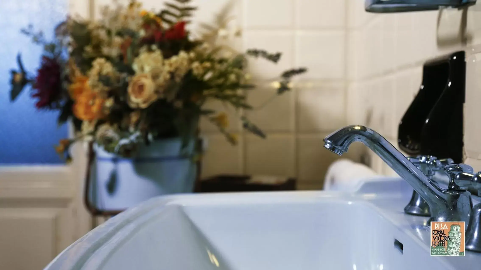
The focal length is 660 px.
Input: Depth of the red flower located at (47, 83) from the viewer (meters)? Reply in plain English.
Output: Maybe 1.21 m.
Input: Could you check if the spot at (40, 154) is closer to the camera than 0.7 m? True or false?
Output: False
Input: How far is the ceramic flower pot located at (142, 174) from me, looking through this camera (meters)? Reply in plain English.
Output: I'd say 1.19 m.
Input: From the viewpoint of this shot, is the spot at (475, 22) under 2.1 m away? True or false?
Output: True
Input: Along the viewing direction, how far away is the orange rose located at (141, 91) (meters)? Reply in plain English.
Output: It's roughly 1.12 m from the lens.
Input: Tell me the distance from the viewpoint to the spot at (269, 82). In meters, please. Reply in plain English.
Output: It's about 1.45 m away.
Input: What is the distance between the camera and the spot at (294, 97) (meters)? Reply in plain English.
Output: Around 1.46 m.
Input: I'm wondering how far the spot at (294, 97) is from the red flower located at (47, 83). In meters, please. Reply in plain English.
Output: Just about 0.54 m.
